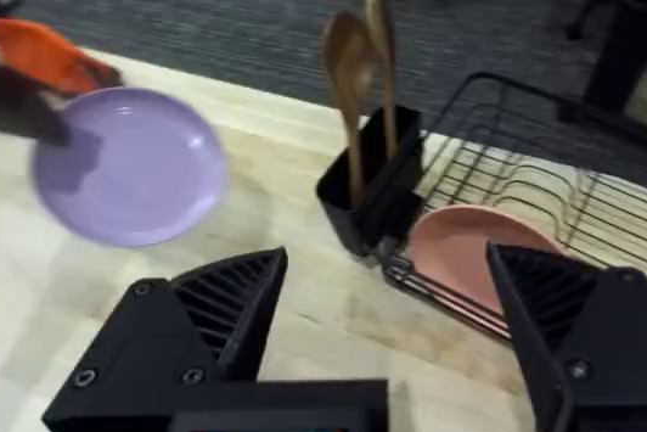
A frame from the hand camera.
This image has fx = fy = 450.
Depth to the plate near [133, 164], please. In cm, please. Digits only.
46.2
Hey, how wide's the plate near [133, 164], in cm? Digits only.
16.5
